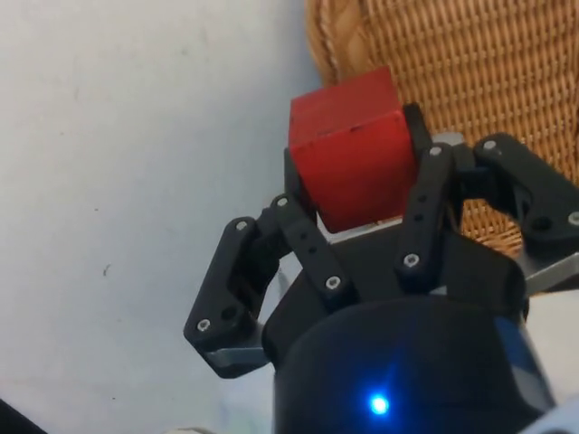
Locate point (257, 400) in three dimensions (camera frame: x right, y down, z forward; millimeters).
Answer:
(-40, 203, 646)

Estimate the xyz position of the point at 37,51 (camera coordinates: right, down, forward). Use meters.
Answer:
(-0.163, -0.112, 0.357)

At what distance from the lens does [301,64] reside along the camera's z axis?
1.198 ft

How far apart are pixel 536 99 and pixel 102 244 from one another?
35.5 cm

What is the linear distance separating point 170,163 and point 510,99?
0.245m

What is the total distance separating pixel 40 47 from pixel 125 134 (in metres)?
0.077

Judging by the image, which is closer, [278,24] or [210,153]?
[278,24]

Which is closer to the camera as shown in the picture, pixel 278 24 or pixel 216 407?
pixel 278 24

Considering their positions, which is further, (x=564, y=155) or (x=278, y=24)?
(x=564, y=155)

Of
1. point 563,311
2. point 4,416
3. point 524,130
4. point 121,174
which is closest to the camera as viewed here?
point 524,130

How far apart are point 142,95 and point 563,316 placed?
0.443 m

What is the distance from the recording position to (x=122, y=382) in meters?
0.613

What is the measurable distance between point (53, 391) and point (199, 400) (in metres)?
0.162

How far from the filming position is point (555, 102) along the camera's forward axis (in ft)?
1.228

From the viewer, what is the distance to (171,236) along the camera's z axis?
467 millimetres

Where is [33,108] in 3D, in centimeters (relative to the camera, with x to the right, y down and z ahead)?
(-17.8, -8.1, 38.4)

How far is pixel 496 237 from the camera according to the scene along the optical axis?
1.476 feet

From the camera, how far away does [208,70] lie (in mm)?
367

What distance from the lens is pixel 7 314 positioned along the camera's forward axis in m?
0.531

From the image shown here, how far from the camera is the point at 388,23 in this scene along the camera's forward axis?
334 millimetres

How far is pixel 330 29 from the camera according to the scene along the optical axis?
0.282m

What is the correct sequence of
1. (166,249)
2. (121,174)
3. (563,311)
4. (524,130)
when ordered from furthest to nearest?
(563,311) > (166,249) > (121,174) > (524,130)

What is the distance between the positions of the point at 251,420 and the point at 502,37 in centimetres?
51.9
